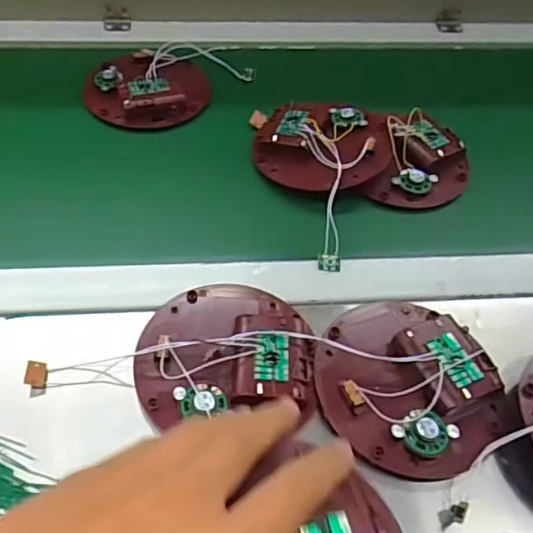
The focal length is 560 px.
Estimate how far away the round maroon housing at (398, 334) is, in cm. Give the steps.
Endpoints: (319, 407), (514, 408)
Actual size ≈ 12.7 cm
Apparent size = √((514 - 319)² + (408 - 407)²) = 195 px
Depth = focal length × actual size / apparent size = 560 × 12.7 / 195 = 36.5 cm
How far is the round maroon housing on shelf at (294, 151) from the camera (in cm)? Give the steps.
Endpoints: (252, 149), (391, 149)
Actual size ≈ 12.3 cm
Apparent size = 391 - 252 = 139 px
Depth = focal length × actual size / apparent size = 560 × 12.3 / 139 = 49.6 cm
